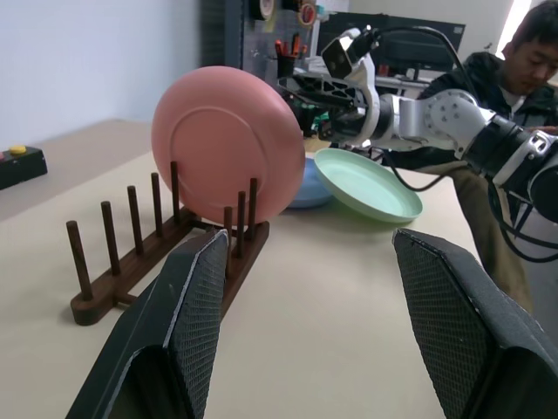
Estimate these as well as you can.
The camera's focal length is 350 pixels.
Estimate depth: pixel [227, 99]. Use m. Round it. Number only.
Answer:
0.35
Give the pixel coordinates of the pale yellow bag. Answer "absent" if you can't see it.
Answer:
absent
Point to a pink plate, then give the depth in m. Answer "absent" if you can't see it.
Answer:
[224, 144], 0.37 metres
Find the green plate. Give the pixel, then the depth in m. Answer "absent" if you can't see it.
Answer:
[366, 182], 0.63 metres
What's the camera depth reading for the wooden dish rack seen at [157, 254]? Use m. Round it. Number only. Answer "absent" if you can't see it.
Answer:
0.38
